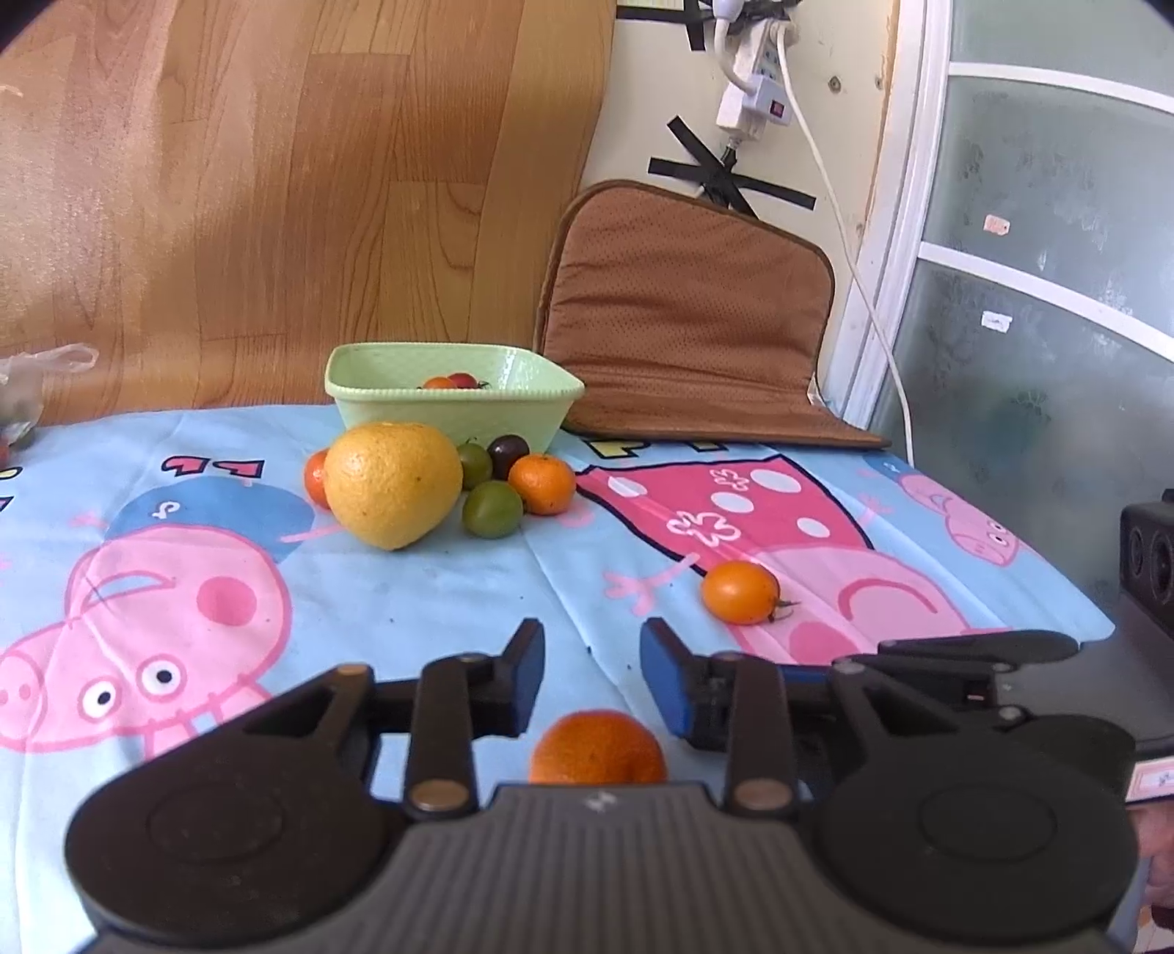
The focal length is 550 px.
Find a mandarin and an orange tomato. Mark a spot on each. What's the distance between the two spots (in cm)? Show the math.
Mandarin: at (541, 483), depth: about 29.3 cm
Orange tomato: at (739, 591), depth: about 23.7 cm
Gap across the image: about 10.6 cm
Depth gap = 29.3 - 23.7 = 5.6 cm
Total distance = sqrt(gap across the image^2 + depth gap^2) = sqrt(10.6^2 + 5.6^2) = 12.0 cm
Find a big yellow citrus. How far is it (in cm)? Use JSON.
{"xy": [393, 483], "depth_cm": 21.8}
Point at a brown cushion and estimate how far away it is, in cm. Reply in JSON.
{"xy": [690, 315], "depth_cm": 55.6}
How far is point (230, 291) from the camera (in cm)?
37.6
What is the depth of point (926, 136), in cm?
48.5
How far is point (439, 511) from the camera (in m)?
0.24
